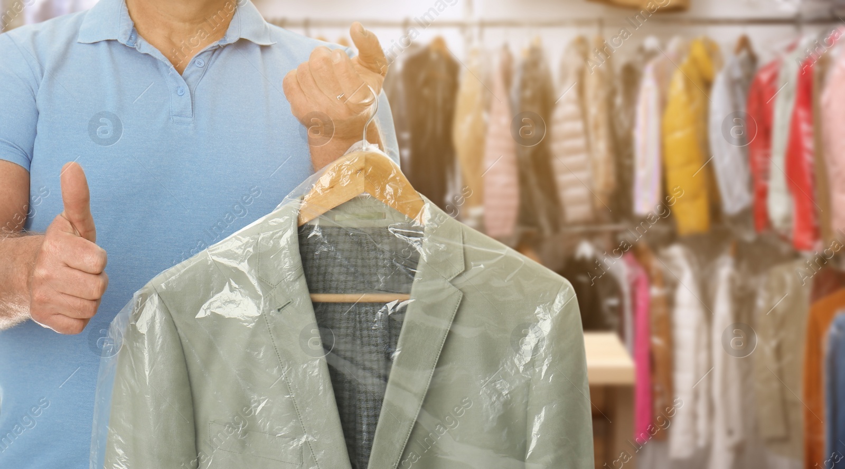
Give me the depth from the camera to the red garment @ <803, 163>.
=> I'd say 9.7 ft.
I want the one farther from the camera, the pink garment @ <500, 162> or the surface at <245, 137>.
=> That would be the pink garment @ <500, 162>.
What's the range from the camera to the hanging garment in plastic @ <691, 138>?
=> It's 10.3 ft away.
